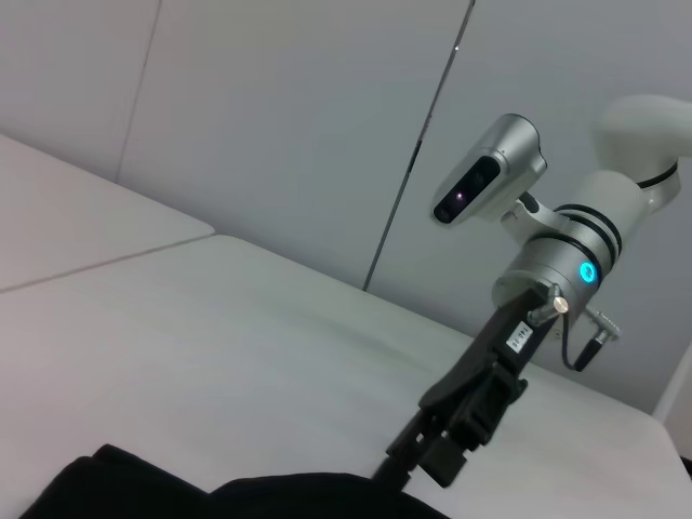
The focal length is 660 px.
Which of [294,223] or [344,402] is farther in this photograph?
[294,223]

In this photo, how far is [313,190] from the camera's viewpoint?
2.696ft

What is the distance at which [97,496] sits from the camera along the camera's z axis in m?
0.323

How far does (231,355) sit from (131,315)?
0.089m

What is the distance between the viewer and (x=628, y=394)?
77.8cm

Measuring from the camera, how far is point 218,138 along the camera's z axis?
83.6cm

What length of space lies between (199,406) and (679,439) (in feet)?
2.024

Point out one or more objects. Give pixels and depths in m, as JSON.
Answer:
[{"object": "cloth", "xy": [162, 493], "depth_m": 0.338}]

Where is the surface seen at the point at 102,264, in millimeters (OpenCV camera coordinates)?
(-220, 2, 616)

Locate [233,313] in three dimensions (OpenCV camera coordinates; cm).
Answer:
(-9.9, 4.7, 61.3)

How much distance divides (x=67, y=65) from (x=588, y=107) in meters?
0.644

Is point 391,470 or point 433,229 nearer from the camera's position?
point 391,470

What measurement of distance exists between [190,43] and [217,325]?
1.355 ft

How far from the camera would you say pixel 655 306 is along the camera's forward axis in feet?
2.463

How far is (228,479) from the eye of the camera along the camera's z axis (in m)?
0.385

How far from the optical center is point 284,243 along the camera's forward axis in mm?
846

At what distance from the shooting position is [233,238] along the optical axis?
838 mm

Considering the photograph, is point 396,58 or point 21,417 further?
point 396,58
